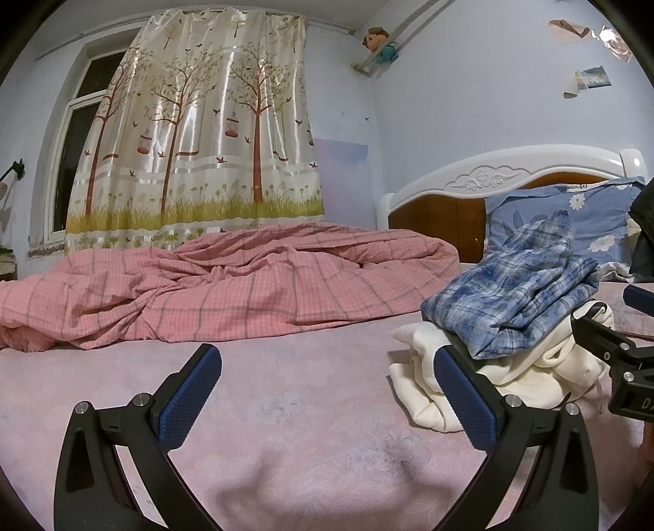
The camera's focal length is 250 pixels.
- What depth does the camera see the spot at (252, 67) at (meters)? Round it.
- approx. 1.01 meters
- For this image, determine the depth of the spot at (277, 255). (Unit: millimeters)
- approx. 618 millimeters
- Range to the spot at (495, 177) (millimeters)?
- approx. 778 millimeters
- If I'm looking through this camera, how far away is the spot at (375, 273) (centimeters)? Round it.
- approx. 68 centimeters
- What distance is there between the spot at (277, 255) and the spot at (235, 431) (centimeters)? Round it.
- approx. 45 centimeters
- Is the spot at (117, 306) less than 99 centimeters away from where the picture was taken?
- yes
